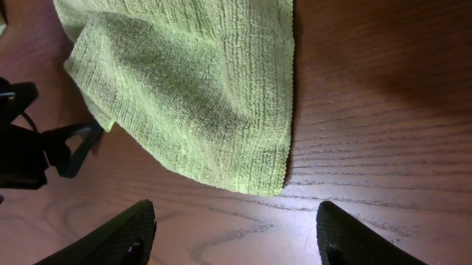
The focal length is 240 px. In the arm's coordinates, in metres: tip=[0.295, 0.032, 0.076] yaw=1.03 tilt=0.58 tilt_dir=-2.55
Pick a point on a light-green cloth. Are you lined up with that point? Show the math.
Light-green cloth: pixel (179, 62)
Where the gripper would land: (298, 160)
Gap right in the image ≈ -0.103 m
Gap up in the image ≈ 0.070 m
Image right, in the arm's axes = (cos(yaw), sin(yaw)) = (cos(1.03), sin(1.03)) = (0.515, 0.857)
Image up, in the arm's axes = (-sin(yaw), cos(yaw)) = (-0.857, 0.515)
Move = gap right × image right + gap up × image up = -0.103 × (0.515, 0.857) + 0.070 × (-0.857, 0.515) = (-0.113, -0.052) m
New position = tip + move = (0.295, 0.032) + (-0.113, -0.052) = (0.182, -0.020) m
Length of the move = √((-0.113)² + (-0.052)²) = 0.124 m
Lined up (within 0.02 m)? 0.124 ≥ 0.02, so no
